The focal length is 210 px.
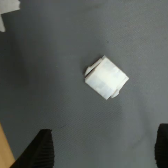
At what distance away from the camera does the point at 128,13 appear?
0.16 metres

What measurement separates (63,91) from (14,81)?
0.04m

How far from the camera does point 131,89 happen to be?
175 millimetres

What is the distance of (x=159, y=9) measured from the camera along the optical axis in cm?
16.0

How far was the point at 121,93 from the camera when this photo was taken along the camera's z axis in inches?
6.92

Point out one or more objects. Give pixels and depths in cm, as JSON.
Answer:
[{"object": "white terminal", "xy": [106, 77], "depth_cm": 16.0}]

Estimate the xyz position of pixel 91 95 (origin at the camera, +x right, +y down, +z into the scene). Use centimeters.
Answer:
(0.6, 0.9, 17.5)

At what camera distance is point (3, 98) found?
0.17m

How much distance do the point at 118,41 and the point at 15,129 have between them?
0.363ft

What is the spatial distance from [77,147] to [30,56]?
87 mm

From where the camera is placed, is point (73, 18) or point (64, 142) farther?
point (64, 142)

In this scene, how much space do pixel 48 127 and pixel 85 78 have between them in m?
0.06

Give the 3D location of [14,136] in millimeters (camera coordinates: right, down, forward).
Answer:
(-58, 45, 183)

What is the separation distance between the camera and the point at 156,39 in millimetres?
165

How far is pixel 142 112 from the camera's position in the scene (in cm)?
18.1
